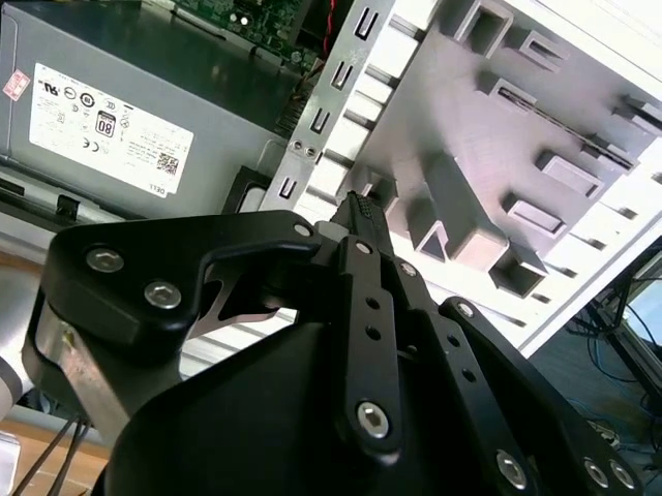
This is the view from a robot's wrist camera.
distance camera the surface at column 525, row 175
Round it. 0.37 meters
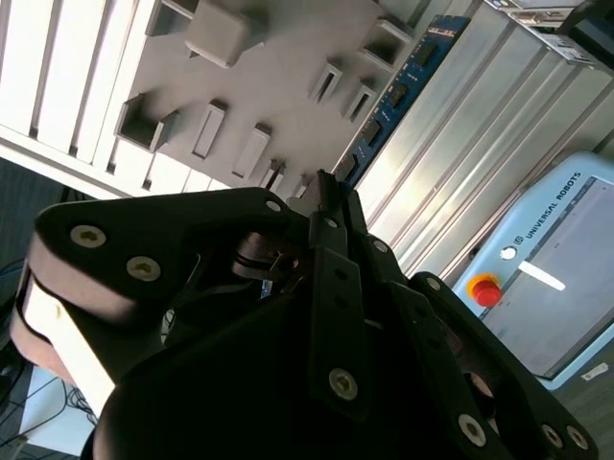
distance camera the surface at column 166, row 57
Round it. 0.34 meters
